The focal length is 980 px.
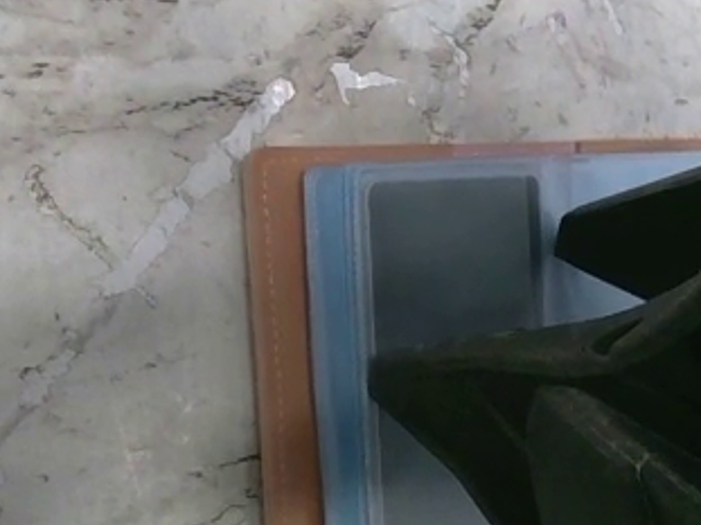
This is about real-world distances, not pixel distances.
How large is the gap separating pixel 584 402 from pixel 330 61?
0.12 meters

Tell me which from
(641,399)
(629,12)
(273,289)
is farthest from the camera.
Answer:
(629,12)

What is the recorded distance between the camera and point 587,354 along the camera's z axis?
0.16m

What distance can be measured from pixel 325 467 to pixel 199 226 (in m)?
0.06

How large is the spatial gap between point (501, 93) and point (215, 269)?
0.303 feet

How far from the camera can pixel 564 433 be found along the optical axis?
134 millimetres

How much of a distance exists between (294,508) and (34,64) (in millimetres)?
111

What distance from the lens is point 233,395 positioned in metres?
0.21

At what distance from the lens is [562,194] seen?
254 millimetres

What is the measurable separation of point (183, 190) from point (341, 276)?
0.130ft

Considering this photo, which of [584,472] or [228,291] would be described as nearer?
[584,472]

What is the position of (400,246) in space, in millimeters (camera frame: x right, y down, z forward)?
(11, -3, 226)

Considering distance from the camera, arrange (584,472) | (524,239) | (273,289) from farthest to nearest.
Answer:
(524,239) > (273,289) > (584,472)

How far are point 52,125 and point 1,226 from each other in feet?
0.07

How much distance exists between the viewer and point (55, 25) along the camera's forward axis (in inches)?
7.56

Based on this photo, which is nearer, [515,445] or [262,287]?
[515,445]

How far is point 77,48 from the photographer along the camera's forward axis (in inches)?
7.66

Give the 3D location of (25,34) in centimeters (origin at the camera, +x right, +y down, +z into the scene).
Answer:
(-6.4, -4.4, 18.9)

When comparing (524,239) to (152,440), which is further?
(524,239)

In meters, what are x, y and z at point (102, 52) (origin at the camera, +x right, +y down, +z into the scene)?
(-0.051, -0.043, 0.197)

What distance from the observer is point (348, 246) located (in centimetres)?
21.9

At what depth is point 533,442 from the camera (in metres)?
0.15

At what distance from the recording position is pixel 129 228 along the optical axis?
20.1 cm
